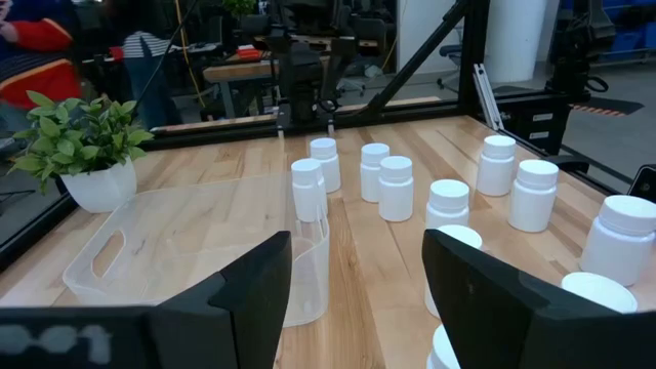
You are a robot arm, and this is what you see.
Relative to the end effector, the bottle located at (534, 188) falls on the right.
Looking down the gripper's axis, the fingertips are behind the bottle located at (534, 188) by 217 mm.
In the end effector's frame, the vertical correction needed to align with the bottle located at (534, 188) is 59 mm down.
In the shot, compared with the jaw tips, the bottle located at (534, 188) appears higher.
